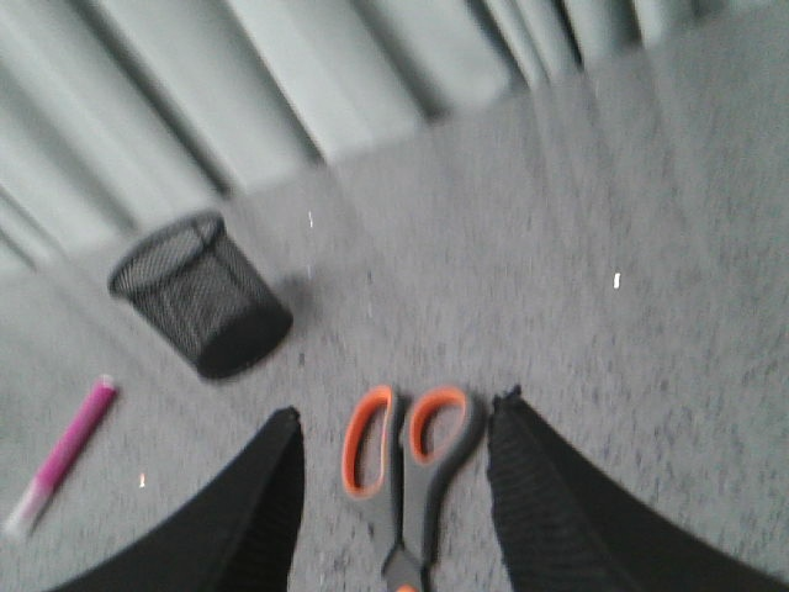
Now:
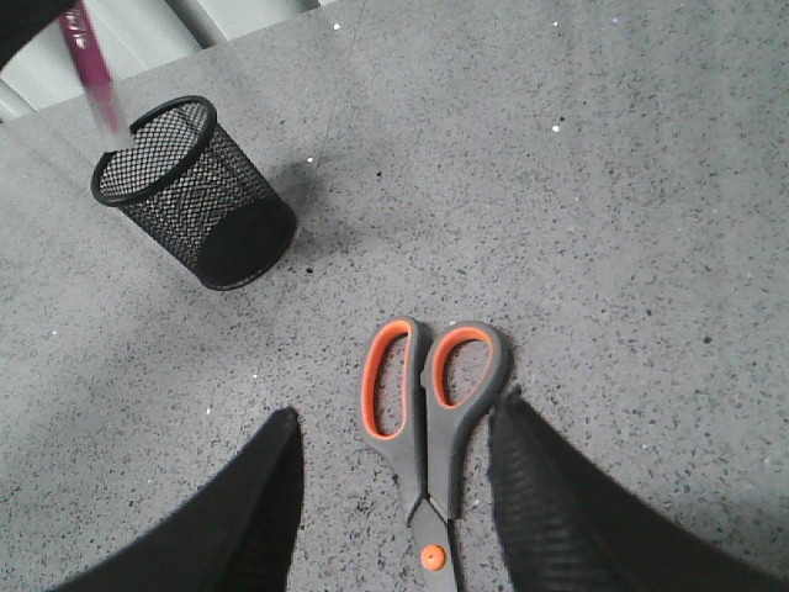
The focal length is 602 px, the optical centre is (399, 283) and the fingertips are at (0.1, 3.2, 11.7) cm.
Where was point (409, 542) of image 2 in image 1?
[384, 590]
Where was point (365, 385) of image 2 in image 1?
[346, 449]
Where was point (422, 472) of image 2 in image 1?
[398, 522]
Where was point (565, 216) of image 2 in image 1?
[533, 295]
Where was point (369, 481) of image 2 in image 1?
[346, 539]
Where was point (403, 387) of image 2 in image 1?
[382, 447]
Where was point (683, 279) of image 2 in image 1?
[640, 338]
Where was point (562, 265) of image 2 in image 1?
[531, 334]
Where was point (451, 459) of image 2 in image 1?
[426, 508]
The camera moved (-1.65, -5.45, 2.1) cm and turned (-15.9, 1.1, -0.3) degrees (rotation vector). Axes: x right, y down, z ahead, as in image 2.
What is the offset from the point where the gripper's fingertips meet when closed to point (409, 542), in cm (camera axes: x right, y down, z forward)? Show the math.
Match in image 1: (384, 590)
Lens distortion: small
Without the rotation = (384, 590) rotated by (15.9, -1.1, 0.3) degrees = (373, 401)
Shift in y = 401 - 542 = -141 px
Pixels from centre = 401 - 283 = 118 px
Depth = (focal length × move down - pixels from centre × move ahead) / shift = (602 × (-5.45) - 118 × 2.1) / (-141) = (-3280.9 - 247.8) / (-141) = -3528.7 / (-141) = 25.0 cm
Right of the camera = (x - centre x) × depth / focal length = (409 - 399) × 25.0 / 602 = 0.4 cm
Down from the camera = (y - centre y) × depth / focal length = (542 - 283) × 25.0 / 602 = 10.8 cm
Offset = (right, down, depth) - fingertips = (0.4, 10.8, 25.0) - (0.1, 3.2, 11.7) = (0.3, 7.6, 13.3) cm
Between the fingers? no
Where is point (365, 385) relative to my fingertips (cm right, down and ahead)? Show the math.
Match in image 1: (346, 449)
Lens distortion: small
Without the rotation = (346, 449) rotated by (15.9, -1.1, 0.3) degrees = (336, 278)
Shift in y = 278 - 385 = -107 px
Pixels from centre = 278 - 283 = -5 px
Depth = (focal length × move down - pixels from centre × move ahead) / shift = (602 × (-5.45) - (-5) × 2.1) / (-107) = (-3280.9 - (-10.5)) / (-107) = -3270.4 / (-107) = 30.6 cm
Right of the camera = (x - centre x) × depth / focal length = (365 - 399) × 30.6 / 602 = -1.7 cm
Down from the camera = (y - centre y) × depth / focal length = (385 - 283) × 30.6 / 602 = 5.2 cm
Offset = (right, down, depth) - fingertips = (-1.7, 5.2, 30.6) - (0.1, 3.2, 11.7) = (-1.8, 2.0, 18.9) cm
Between the fingers? no
